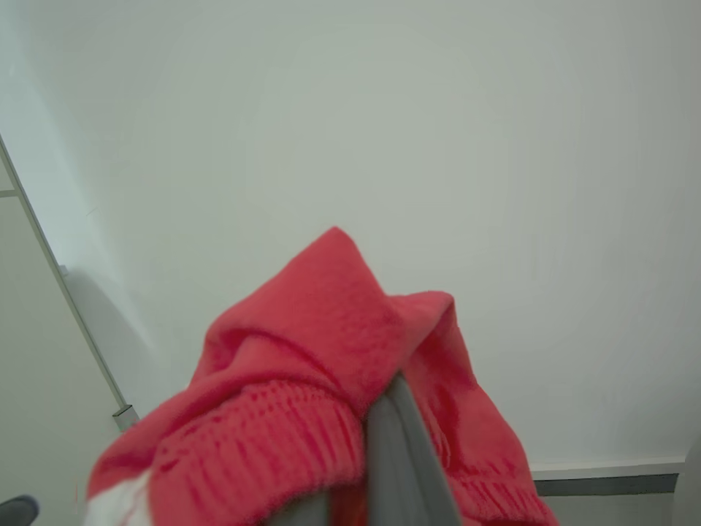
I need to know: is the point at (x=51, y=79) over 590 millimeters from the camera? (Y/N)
Y

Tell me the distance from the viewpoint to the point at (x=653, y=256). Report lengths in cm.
48.5 centimeters

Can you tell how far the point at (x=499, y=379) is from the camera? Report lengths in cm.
61.8 centimeters

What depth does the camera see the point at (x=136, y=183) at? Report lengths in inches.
32.6 inches

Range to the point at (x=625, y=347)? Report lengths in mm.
527 millimeters

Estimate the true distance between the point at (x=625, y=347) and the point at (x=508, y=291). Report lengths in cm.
19.5 centimeters

